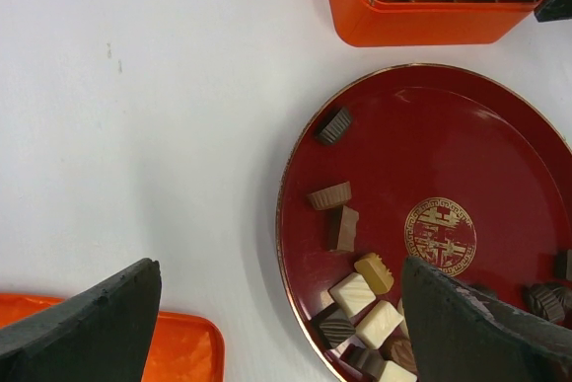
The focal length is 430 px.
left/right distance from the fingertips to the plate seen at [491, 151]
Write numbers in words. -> Right: twenty centimetres
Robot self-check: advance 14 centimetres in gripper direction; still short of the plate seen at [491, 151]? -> Yep
